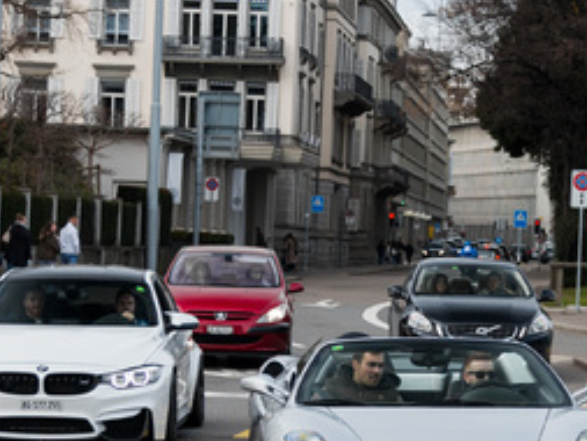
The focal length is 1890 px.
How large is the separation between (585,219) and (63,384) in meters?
43.9

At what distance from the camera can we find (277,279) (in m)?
24.7

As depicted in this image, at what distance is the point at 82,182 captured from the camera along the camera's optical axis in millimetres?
58909

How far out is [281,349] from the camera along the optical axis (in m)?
23.8

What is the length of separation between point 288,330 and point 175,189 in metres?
35.0

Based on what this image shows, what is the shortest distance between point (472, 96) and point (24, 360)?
48.4m

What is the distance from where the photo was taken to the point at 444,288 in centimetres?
2369

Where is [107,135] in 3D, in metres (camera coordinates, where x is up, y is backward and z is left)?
(3.23, -73.28, 7.10)

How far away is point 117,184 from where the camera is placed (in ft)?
239

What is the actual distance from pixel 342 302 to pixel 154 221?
6590mm

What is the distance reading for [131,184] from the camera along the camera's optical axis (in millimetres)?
72564

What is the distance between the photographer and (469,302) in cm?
2287

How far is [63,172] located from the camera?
59.5 m

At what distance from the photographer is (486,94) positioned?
60.0 metres

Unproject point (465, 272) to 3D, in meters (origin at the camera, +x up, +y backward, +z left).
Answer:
(-0.66, -24.00, -2.19)

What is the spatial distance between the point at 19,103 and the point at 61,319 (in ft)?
156

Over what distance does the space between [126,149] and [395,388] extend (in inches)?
2553

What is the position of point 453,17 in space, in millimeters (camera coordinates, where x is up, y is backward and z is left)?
(6312, -58878, -4982)
